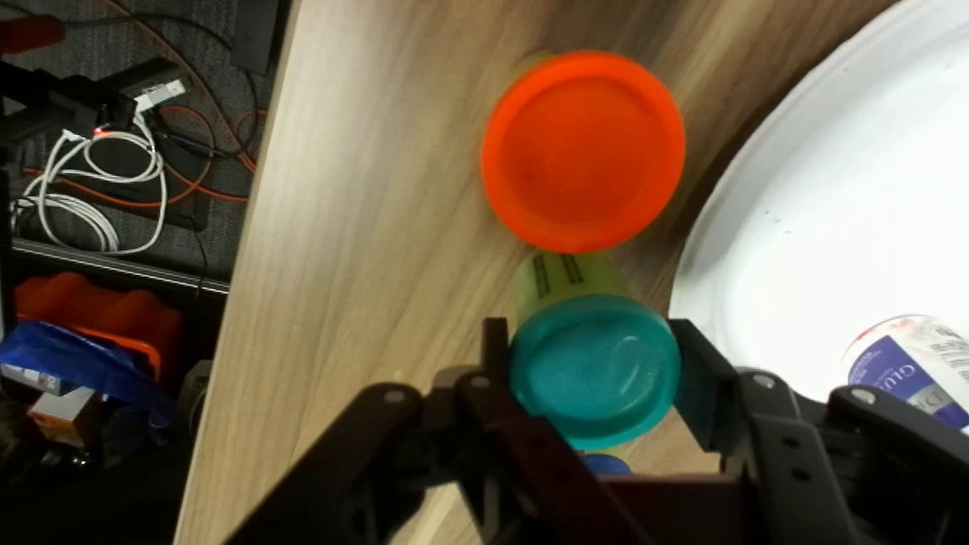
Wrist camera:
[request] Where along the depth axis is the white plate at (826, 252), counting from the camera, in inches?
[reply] 8.6 inches
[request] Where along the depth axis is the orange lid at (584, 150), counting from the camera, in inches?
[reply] 5.5 inches
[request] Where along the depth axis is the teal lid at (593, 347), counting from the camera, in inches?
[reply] 6.0 inches
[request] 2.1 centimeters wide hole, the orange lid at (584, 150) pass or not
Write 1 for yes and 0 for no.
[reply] 0
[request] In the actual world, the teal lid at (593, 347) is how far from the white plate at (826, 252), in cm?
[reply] 12.8 centimeters
